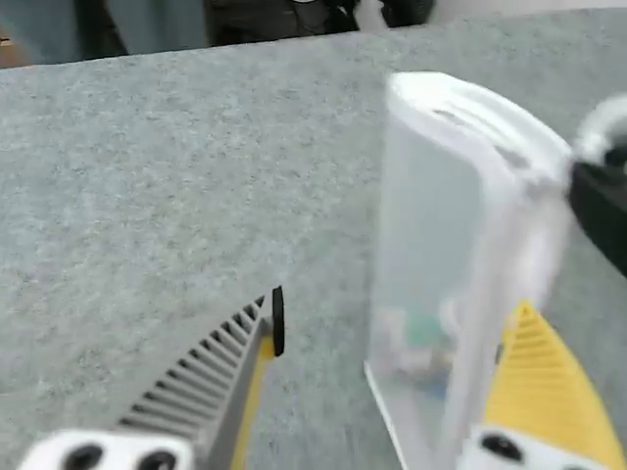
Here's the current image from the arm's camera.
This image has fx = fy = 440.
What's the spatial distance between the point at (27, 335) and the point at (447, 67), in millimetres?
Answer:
My estimate is 448 millimetres.
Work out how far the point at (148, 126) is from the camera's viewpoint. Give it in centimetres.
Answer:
Somewhere near 40.3 centimetres.
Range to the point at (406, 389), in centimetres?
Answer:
About 32.2 centimetres from the camera.
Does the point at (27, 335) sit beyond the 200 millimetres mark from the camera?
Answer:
yes
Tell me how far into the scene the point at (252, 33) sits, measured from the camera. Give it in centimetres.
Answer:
Somewhere near 128.9 centimetres.
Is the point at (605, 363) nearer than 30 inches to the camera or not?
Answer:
yes
